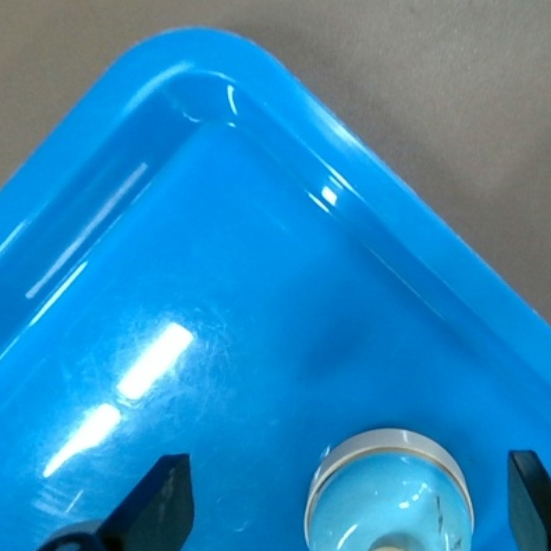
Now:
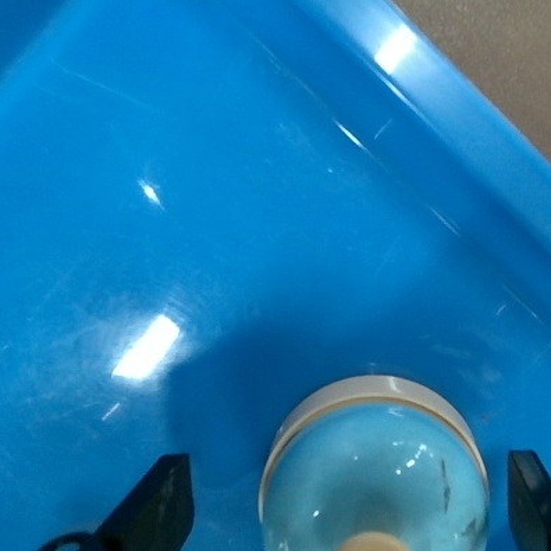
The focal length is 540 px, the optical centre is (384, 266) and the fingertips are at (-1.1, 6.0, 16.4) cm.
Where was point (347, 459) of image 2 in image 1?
[370, 494]
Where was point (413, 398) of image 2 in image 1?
[418, 448]
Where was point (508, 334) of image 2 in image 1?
[489, 400]
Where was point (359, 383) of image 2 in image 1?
[380, 435]
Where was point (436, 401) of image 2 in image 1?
[435, 450]
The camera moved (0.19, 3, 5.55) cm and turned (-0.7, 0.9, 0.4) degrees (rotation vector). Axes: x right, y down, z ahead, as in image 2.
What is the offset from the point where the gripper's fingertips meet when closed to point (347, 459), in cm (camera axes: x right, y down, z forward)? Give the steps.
In image 1: (370, 494)
Lens distortion: small
Corrected for the turn = (370, 494) rotated by (0.7, -0.9, -0.4) degrees = (363, 487)
Disparity in y = 487 - 459 = 28 px
Pixels from centre = 487 - 266 = 221 px
Depth = (focal length * move down - pixels from centre * move ahead) / disparity = (540 * 3 - 221 * 5.55) / 28 = (1620 - 1226.55) / 28 = 393.45 / 28 = 14.1 cm
Right of the camera = (x - centre x) * depth / focal length = (347 - 384) * 14.1 / 540 = -1.0 cm
Down from the camera = (y - centre y) * depth / focal length = (459 - 266) * 14.1 / 540 = 5.0 cm
From the fingertips = (right, down, depth) - fingertips = (-1.0, 5.0, 14.1) - (-1.1, 6.0, 16.4) = (0.1, -1.0, -2.3) cm
Between the fingers? maybe
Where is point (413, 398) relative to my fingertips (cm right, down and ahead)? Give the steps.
In image 1: (418, 448)
Lens distortion: small
Corrected for the turn = (418, 448) rotated by (0.7, -0.9, -0.4) degrees = (411, 440)
Disparity in y = 440 - 398 = 42 px
Pixels from centre = 440 - 266 = 174 px
Depth = (focal length * move down - pixels from centre * move ahead) / disparity = (540 * 3 - 174 * 5.55) / 42 = (1620 - 965.7) / 42 = 654.3 / 42 = 15.6 cm
Right of the camera = (x - centre x) * depth / focal length = (413 - 384) * 15.6 / 540 = 0.8 cm
Down from the camera = (y - centre y) * depth / focal length = (398 - 266) * 15.6 / 540 = 3.8 cm
From the fingertips = (right, down, depth) - fingertips = (0.8, 3.8, 15.6) - (-1.1, 6.0, 16.4) = (1.9, -2.2, -0.8) cm
Between the fingers? no
